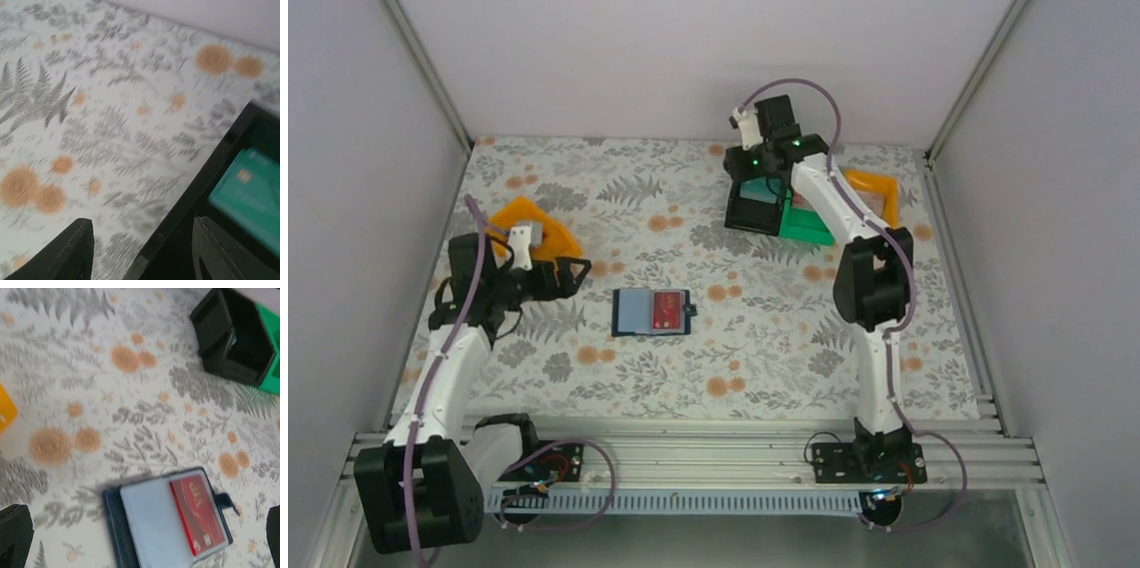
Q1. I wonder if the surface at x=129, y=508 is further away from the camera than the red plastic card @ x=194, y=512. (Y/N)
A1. N

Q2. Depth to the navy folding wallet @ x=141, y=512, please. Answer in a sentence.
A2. From the lens, the navy folding wallet @ x=141, y=512 is about 25.6 cm away.

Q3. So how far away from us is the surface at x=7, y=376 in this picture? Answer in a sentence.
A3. From the look of it, the surface at x=7, y=376 is 26.6 cm from the camera.

